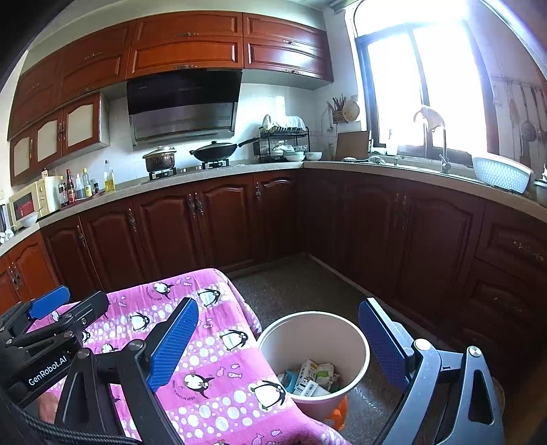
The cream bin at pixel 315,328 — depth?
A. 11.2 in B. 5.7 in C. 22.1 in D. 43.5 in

C.

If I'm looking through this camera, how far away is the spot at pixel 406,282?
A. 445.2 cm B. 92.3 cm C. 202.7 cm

B.

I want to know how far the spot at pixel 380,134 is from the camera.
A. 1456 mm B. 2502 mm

A.

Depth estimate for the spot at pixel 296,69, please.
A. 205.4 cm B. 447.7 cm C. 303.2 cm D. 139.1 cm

D.

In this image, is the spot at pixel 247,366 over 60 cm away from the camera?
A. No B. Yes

A.

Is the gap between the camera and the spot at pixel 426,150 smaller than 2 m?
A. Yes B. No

A.

